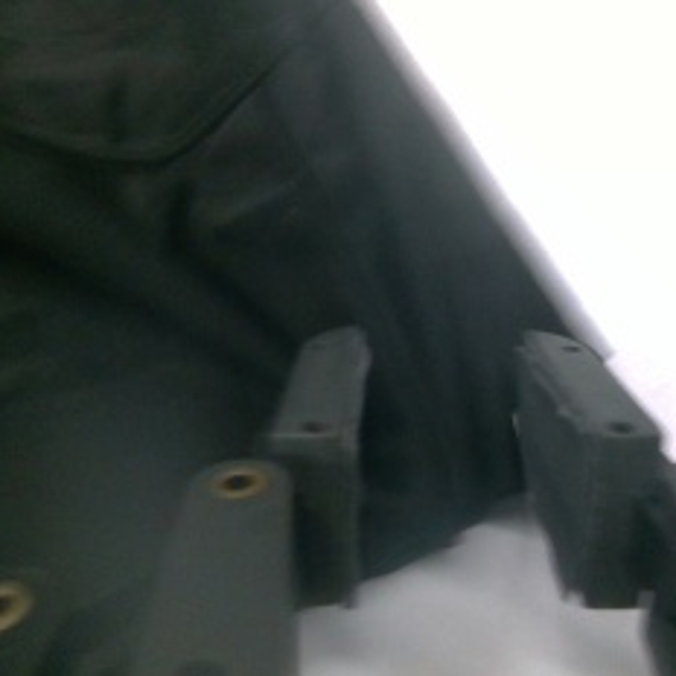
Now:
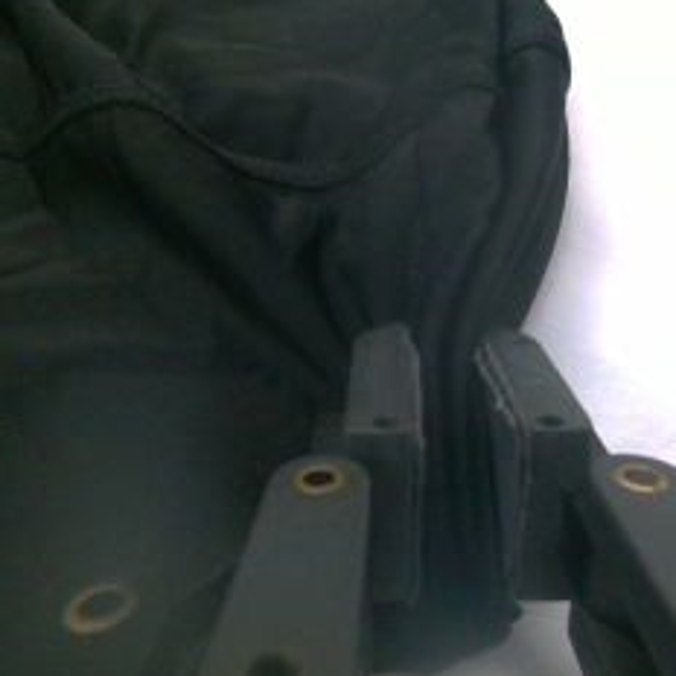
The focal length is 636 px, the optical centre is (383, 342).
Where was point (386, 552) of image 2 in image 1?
on the gripper
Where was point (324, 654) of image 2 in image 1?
on the gripper
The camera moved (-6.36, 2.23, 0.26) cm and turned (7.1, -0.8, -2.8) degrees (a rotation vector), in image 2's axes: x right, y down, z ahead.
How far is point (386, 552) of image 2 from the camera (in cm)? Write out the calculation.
Match in image 1: it moves with the camera, so can't triangulate
Depth ≈ 8.0 cm
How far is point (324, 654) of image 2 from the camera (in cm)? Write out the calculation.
Match in image 1: it moves with the camera, so can't triangulate
Depth ≈ 4.9 cm
